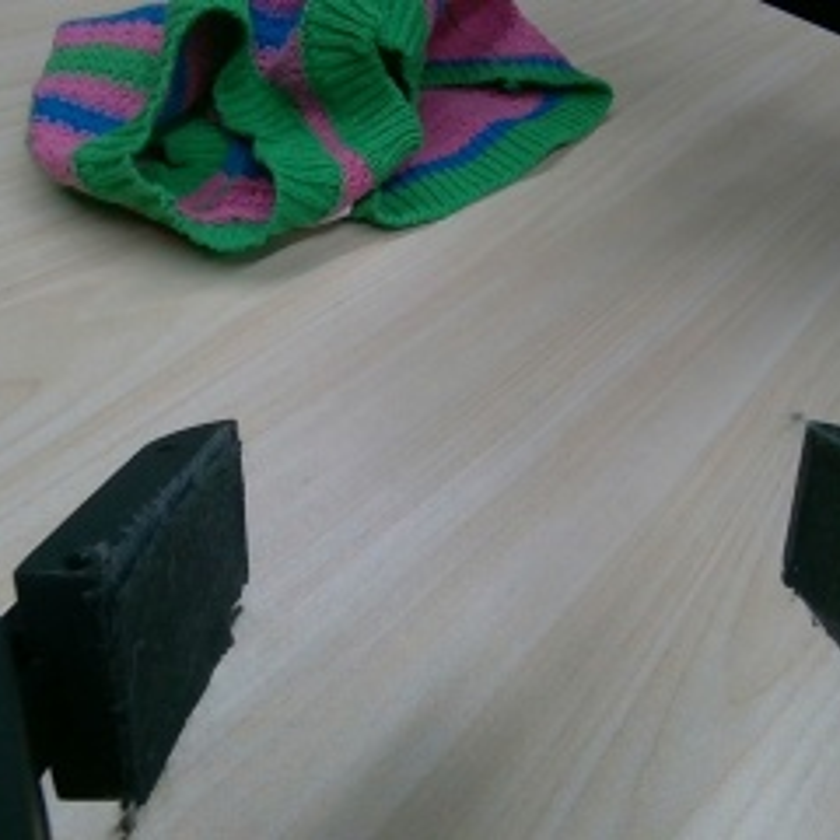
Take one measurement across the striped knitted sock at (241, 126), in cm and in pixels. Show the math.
Real span ≈ 20.2 cm
Edge pixels: (29, 126), (593, 126)
Span in pixels = 593 - 29 = 564 px
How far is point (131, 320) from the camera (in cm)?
20.5
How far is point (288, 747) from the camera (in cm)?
14.1
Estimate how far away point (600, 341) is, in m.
0.228
